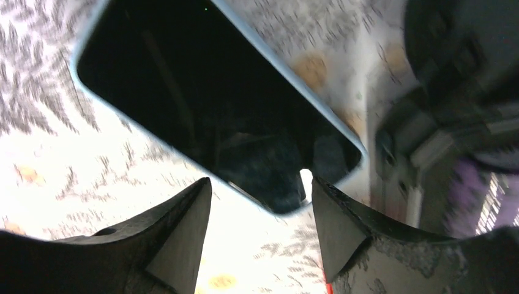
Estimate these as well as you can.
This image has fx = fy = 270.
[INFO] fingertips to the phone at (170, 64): 3.0 in.
